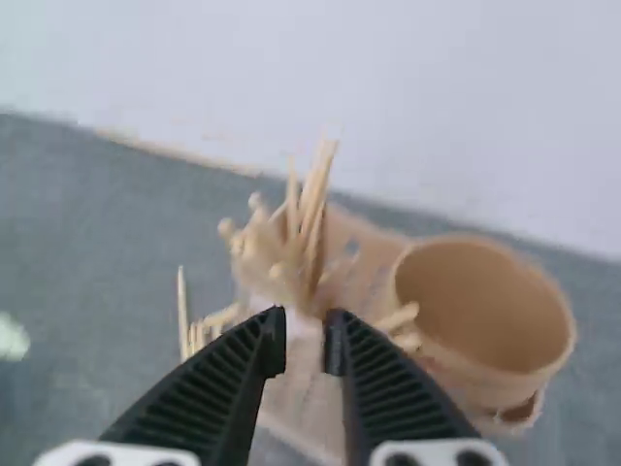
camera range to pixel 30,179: 41.3 cm
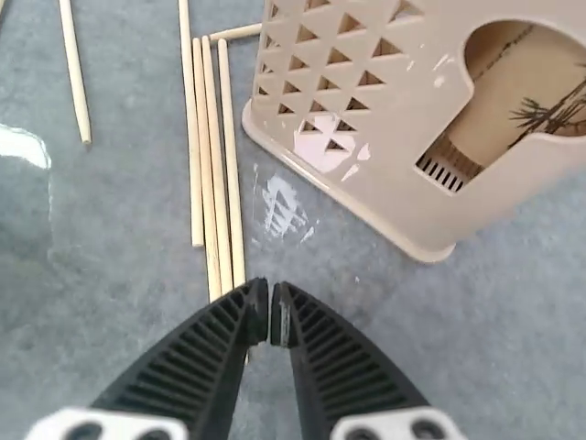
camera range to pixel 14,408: 16.4 cm
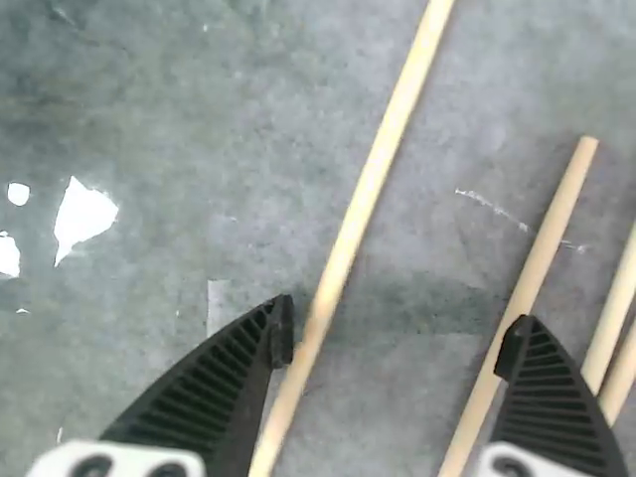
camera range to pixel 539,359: 9.9 cm
